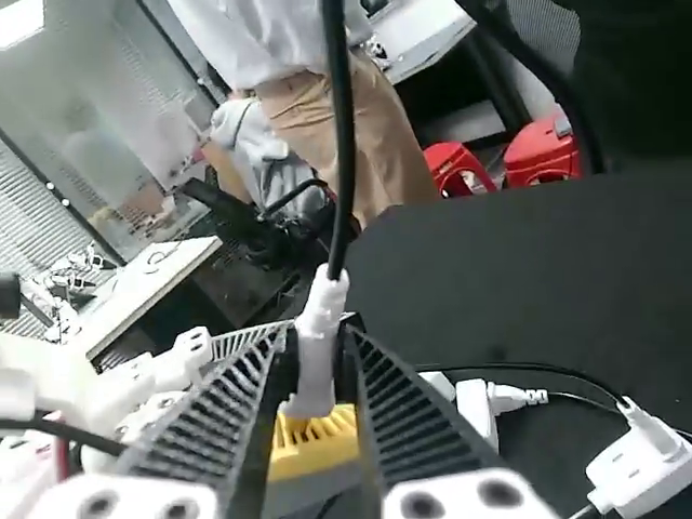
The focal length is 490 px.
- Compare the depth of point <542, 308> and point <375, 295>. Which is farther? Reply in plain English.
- Between point <542, 308> and point <375, 295>, the more distant from the lens is point <375, 295>.
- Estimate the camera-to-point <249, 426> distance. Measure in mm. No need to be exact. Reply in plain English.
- From the viewpoint of this photo, point <249, 426> is 90 mm away.
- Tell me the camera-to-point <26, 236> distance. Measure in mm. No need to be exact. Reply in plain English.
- Along the camera's viewing axis, point <26, 236> is 2246 mm out.
